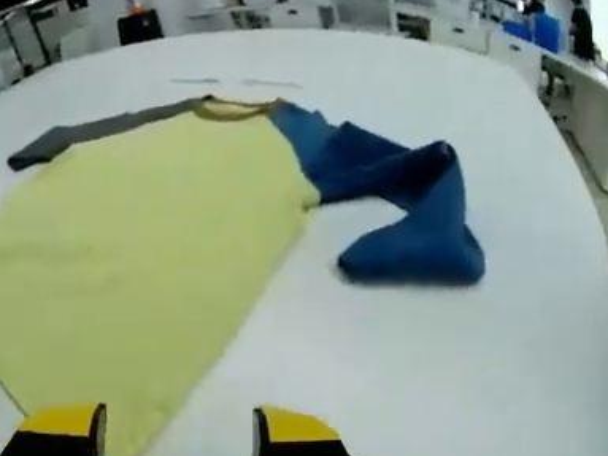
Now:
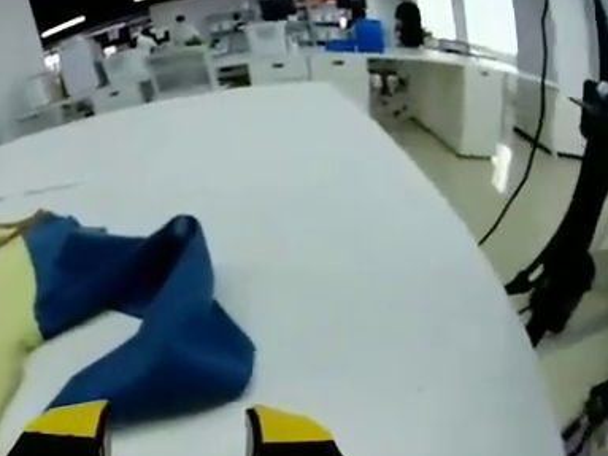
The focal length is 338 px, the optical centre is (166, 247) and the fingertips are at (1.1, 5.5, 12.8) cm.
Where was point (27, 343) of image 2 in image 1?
[305, 203]
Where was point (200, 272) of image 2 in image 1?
[459, 188]
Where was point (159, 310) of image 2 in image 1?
[426, 207]
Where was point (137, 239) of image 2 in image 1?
[402, 147]
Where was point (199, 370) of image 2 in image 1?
[458, 255]
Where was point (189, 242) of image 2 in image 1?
[452, 163]
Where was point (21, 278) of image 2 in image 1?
[280, 150]
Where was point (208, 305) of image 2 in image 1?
[462, 215]
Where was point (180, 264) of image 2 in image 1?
[444, 177]
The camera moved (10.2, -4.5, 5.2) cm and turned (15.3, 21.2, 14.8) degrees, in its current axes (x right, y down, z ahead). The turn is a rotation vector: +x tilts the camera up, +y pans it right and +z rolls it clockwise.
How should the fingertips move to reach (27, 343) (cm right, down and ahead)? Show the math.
Match in image 1: (305, 203)
Lens distortion: too large to triangulate
Depth ≈ 21.2 cm
Right of the camera ≈ -9.5 cm
Down from the camera ≈ 6.6 cm
Offset = (right, down, depth) − fingertips = (-9.5, 6.6, 21.2) − (1.1, 5.5, 12.8) = (-10.6, 1.1, 8.4) cm
Between the fingers? no
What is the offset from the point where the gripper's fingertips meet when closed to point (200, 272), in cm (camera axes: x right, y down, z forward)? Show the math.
Match in image 1: (459, 188)
Lens distortion: too large to triangulate
Depth ≈ 19.5 cm
Right of the camera = (x − centre x) × depth ÷ focal length = (200 − 166) × 19.5 ÷ 338 = 2.0 cm
Down from the camera = (y − centre y) × depth ÷ focal length = (272 − 247) × 19.5 ÷ 338 = 1.4 cm
Offset = (right, down, depth) − fingertips = (2.0, 1.4, 19.5) − (1.1, 5.5, 12.8) = (0.9, -4.1, 6.7) cm
Between the fingers? no
